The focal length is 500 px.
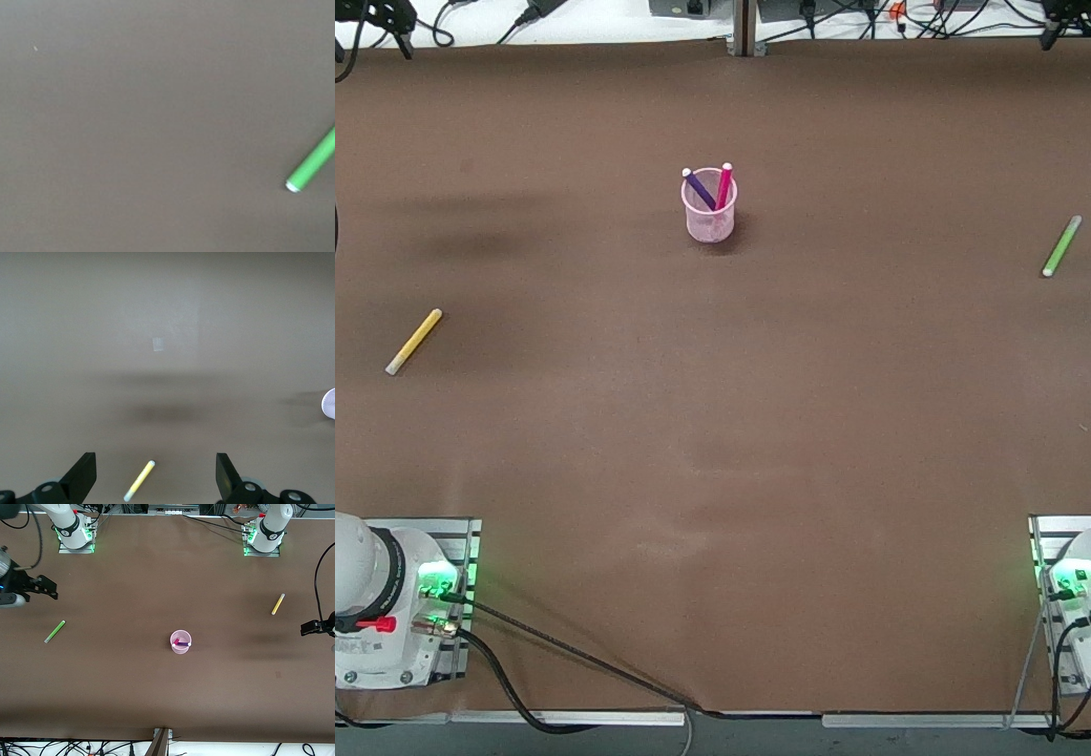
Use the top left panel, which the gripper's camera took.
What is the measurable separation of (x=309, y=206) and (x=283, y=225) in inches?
1.43

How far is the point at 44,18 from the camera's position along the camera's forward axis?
0.554 meters

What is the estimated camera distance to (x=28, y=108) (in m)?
0.573

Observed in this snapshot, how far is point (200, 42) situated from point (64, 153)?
0.201m

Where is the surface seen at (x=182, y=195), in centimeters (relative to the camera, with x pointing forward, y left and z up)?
(57.7, -1.6, -7.9)

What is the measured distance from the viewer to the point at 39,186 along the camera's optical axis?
0.589m

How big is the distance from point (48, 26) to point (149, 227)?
25.8cm

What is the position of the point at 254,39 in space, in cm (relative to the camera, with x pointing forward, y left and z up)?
(54.1, -9.2, 9.3)

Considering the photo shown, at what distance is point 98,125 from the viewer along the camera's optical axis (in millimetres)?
570

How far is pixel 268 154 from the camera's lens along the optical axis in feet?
1.843

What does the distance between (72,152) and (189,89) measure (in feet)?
0.507

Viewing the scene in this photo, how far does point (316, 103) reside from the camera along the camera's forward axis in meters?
0.548

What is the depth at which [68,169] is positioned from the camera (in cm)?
58.2

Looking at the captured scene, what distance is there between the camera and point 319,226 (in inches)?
22.49

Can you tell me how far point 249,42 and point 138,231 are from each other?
0.822ft

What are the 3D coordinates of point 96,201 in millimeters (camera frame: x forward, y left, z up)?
(587, 83, -88)

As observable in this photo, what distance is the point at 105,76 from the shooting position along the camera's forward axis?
1.837 ft
